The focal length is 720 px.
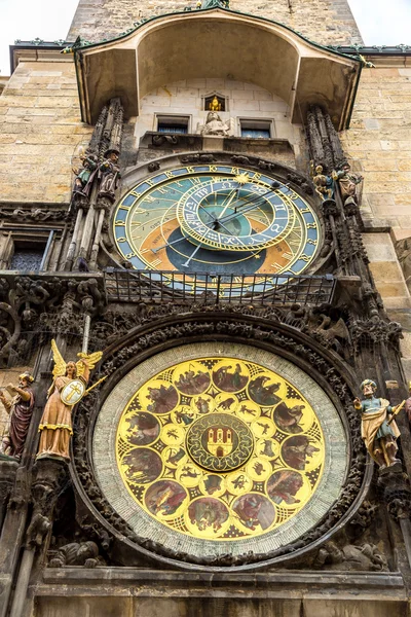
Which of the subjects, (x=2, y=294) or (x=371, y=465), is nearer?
(x=371, y=465)

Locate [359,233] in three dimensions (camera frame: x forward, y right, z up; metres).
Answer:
(9.89, 2.10, 1.02)

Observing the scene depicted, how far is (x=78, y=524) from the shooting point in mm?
6781

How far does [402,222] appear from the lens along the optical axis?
11211mm

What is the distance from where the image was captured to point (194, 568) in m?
6.42

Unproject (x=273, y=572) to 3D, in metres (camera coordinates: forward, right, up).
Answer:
(6.46, 0.61, -2.35)

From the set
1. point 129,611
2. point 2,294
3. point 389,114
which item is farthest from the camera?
point 389,114

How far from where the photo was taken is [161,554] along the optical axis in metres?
6.57

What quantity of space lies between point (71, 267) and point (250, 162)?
393 centimetres

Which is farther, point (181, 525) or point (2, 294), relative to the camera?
point (2, 294)

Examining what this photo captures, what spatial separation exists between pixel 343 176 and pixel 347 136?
8.56 ft

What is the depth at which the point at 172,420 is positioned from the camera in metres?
7.98

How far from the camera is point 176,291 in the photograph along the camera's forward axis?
9.22 meters

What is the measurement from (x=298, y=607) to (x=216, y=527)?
118 cm

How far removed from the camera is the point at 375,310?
8531 mm

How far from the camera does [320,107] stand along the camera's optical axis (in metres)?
12.9

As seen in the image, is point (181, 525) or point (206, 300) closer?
point (181, 525)

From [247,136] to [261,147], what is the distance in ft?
2.43

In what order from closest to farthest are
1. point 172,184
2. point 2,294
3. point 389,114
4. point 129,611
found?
point 129,611 < point 2,294 < point 172,184 < point 389,114

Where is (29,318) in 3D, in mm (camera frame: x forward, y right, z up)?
(8570, -2087, -116)

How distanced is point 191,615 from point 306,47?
9898 millimetres

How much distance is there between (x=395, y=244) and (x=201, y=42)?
18.6 ft

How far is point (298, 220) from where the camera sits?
10773mm
